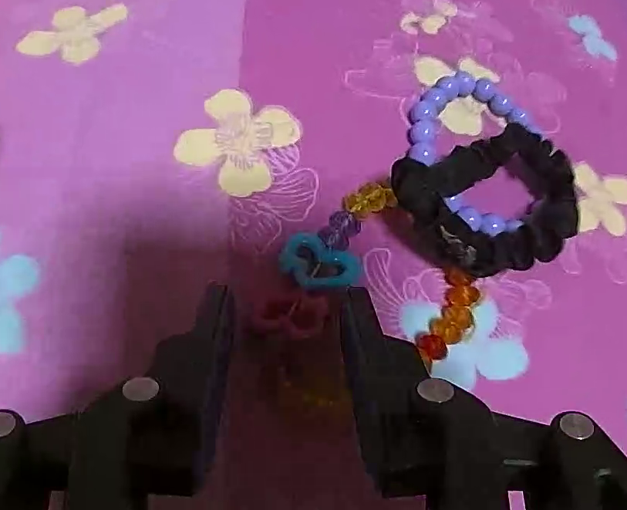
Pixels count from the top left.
what depth is the teal heart charm @ (x=318, y=265) at
I need it in mm. Answer: Estimated at 137 millimetres.
Depth to the black scrunchie @ (x=490, y=194), please. I need it in mm. Answer: Approximately 161 millimetres.
Given the spot at (x=395, y=17) and the spot at (x=419, y=332), return the one closer to the camera. Answer: the spot at (x=419, y=332)
